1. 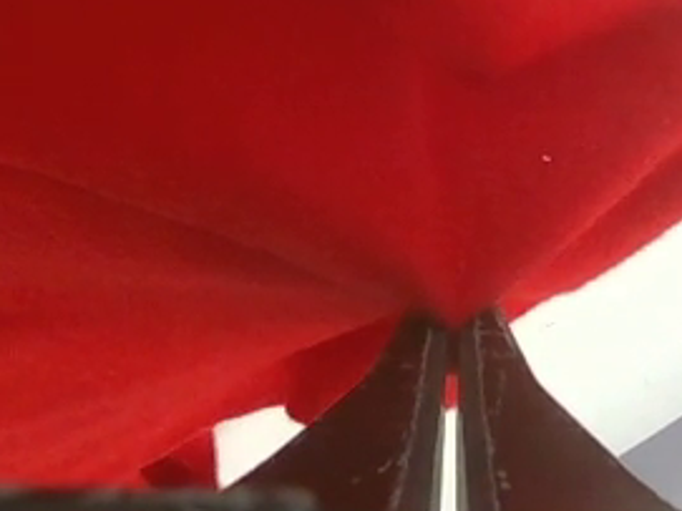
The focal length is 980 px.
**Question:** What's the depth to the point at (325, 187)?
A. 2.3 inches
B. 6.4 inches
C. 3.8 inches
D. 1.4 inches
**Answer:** B. 6.4 inches

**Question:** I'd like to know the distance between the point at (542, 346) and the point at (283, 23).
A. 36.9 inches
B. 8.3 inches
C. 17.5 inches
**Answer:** B. 8.3 inches

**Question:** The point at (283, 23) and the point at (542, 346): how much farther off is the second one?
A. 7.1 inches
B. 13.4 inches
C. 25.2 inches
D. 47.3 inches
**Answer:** A. 7.1 inches

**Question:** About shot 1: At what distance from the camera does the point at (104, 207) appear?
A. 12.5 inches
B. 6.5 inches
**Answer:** B. 6.5 inches

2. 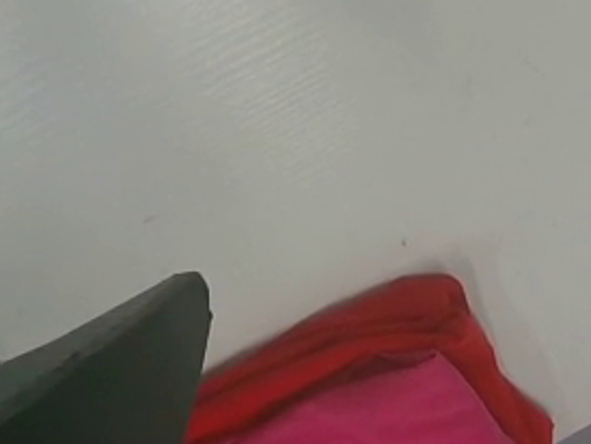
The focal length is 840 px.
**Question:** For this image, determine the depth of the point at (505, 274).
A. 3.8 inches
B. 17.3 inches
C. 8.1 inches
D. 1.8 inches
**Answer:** B. 17.3 inches

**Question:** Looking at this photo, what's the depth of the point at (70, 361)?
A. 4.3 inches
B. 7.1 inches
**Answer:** A. 4.3 inches

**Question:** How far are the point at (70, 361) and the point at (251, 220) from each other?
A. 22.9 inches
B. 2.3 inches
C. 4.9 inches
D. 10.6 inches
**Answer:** D. 10.6 inches

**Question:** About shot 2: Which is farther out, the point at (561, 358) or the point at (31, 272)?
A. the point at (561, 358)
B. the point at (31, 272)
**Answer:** A. the point at (561, 358)

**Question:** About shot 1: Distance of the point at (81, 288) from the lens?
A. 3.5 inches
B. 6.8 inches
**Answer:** B. 6.8 inches

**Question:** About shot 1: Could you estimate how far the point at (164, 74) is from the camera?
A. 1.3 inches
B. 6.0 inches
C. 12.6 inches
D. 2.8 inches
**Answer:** B. 6.0 inches

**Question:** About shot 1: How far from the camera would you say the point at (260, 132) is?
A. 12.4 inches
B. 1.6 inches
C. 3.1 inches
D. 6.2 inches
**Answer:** D. 6.2 inches

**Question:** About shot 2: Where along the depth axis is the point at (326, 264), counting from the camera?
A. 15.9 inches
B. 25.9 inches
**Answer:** A. 15.9 inches

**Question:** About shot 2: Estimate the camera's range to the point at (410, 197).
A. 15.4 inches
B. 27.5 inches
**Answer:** A. 15.4 inches

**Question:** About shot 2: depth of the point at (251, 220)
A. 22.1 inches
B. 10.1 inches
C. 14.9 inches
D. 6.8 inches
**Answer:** C. 14.9 inches

